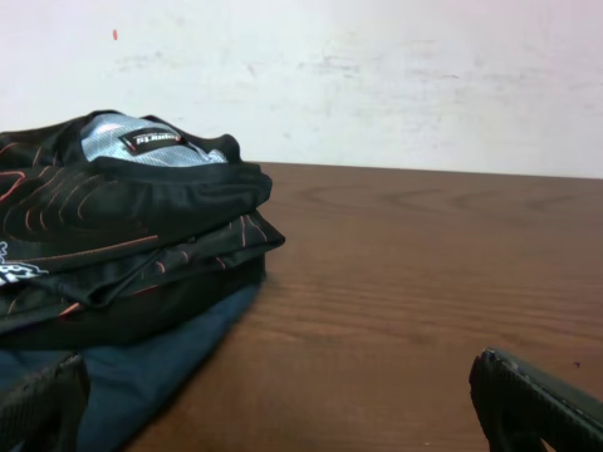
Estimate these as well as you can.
Operator: do i go right to grab the navy garment seen at (x=137, y=372)? True or false?
Robot: false
Operator: Identify whether the end effector should move up or down in the wrist image to point at the navy garment seen at (x=137, y=372).
Robot: down
Operator: How far forward is the navy garment seen at (x=137, y=372), measured from the fingertips along where the gripper points, in centimeters? Just the number.
Robot: 10.4
